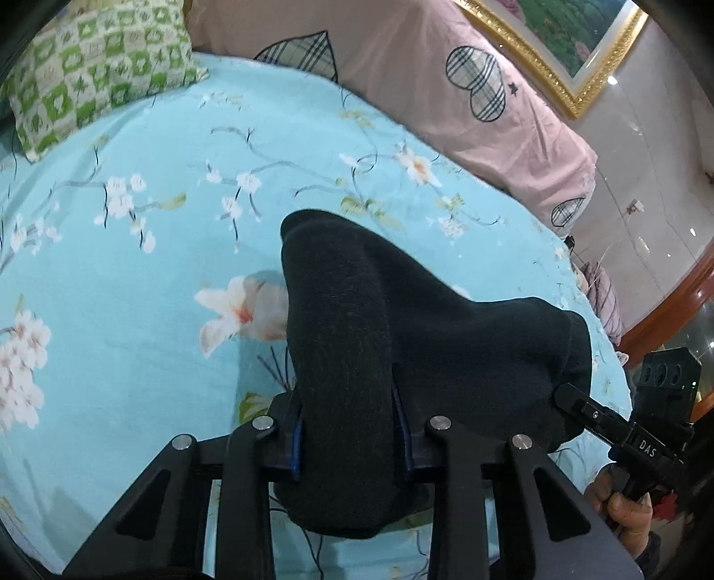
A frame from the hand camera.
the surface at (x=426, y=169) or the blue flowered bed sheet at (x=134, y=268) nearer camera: blue flowered bed sheet at (x=134, y=268)
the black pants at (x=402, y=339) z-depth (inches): 6
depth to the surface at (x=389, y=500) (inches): 3
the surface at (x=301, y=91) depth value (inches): 15
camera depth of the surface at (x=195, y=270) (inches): 6
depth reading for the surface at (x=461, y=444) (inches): 3
